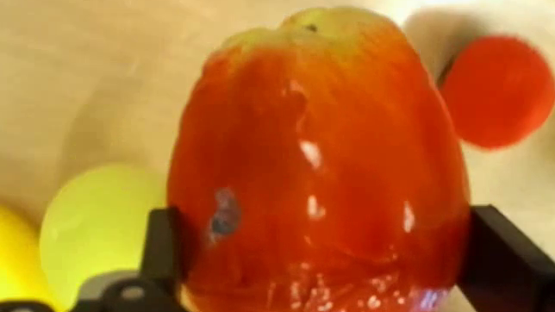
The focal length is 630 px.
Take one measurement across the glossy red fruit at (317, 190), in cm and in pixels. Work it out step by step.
Actual span ~ 6.5 cm
Opposite edges: (183, 223), (462, 156)
Span in the image = sqrt((462 - 183)**2 + (223 - 156)**2) = 287 px
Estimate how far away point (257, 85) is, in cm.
13.3
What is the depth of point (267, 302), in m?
0.134
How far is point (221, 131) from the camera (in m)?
0.138
